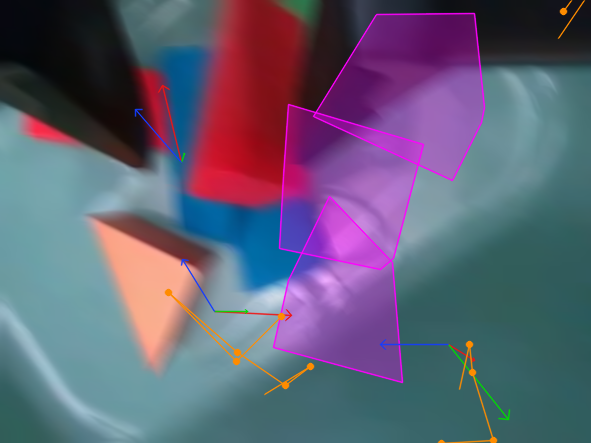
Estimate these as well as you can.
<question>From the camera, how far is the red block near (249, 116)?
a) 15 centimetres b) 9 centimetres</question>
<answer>b)</answer>
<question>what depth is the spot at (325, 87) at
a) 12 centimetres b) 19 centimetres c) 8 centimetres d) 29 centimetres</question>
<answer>c)</answer>
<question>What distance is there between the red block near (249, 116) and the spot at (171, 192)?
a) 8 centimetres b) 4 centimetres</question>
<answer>a)</answer>
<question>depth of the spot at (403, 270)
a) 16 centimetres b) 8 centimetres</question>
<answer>a)</answer>
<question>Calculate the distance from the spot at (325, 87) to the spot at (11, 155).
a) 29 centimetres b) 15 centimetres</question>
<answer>b)</answer>
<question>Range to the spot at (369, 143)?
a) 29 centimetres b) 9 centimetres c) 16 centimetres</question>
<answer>c)</answer>
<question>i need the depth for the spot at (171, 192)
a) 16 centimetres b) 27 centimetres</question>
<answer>a)</answer>
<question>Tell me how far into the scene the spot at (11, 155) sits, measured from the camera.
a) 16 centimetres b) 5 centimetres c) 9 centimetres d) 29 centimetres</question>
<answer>a)</answer>
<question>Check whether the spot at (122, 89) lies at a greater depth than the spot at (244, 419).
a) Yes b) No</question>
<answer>b)</answer>
